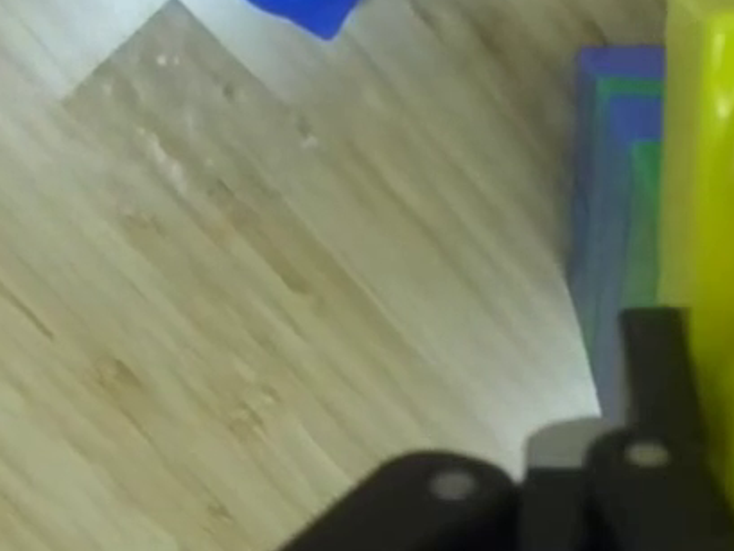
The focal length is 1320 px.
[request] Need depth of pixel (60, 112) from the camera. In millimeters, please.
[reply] about 318 mm
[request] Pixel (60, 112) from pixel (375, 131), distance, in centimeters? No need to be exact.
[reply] about 7 cm
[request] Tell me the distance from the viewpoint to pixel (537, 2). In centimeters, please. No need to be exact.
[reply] about 30 cm
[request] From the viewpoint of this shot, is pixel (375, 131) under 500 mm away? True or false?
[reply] true
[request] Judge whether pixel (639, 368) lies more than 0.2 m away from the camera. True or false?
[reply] false
